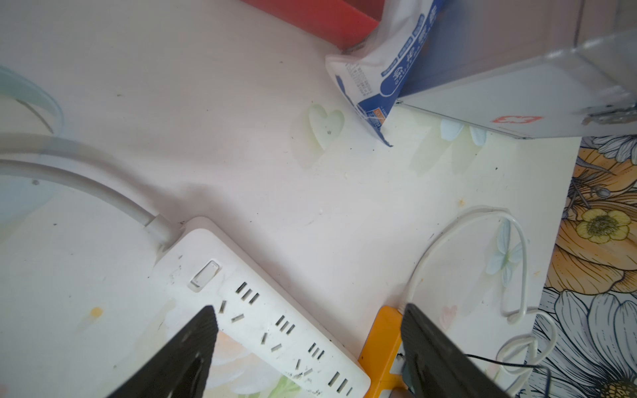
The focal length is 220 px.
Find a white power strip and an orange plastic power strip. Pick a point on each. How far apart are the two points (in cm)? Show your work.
White power strip: pixel (204, 271), depth ≈ 13.9 cm
Orange plastic power strip: pixel (379, 353), depth ≈ 22.8 cm
Gap in the image plane ≈ 17.3 cm
Depth gap = 22.8 - 13.9 = 8.9 cm
Straight-line distance = √(gap in the image plane² + depth gap²) = √(17.3² + 8.9²) = 19.5 cm
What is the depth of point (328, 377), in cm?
19.5
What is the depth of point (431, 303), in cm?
28.6
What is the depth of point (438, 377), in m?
0.072
